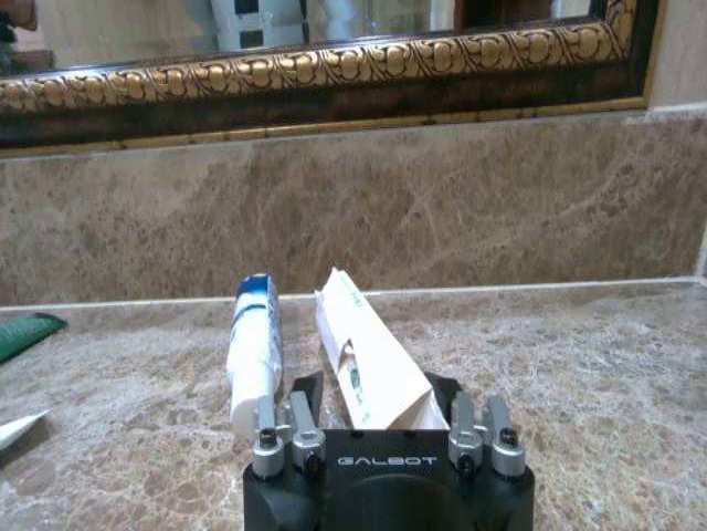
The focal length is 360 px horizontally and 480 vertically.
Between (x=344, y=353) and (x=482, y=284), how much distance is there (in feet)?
0.642

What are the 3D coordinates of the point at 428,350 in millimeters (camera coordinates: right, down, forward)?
(58, 47, 294)

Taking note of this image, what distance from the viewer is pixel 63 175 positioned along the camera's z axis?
1.189 feet

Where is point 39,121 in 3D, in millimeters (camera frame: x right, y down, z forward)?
(-305, -109, 346)

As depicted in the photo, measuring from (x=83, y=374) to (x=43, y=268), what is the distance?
0.523 ft

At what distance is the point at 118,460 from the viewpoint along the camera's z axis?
0.226 metres

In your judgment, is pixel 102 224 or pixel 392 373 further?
pixel 102 224

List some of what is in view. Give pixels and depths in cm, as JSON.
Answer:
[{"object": "packet", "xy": [369, 358], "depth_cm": 21.4}, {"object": "blue-printed tube", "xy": [254, 352], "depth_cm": 24.5}]

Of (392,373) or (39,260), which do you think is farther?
(39,260)

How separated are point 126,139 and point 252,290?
0.181m

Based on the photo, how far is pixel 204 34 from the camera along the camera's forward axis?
0.354m

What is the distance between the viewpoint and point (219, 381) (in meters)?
0.281

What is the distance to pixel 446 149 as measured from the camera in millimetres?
335

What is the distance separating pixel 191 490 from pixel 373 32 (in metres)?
0.304

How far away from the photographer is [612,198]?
1.111 ft

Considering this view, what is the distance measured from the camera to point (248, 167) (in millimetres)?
349

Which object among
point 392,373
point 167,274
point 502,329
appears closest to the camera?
point 392,373

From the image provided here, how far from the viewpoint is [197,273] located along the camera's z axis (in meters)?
0.383
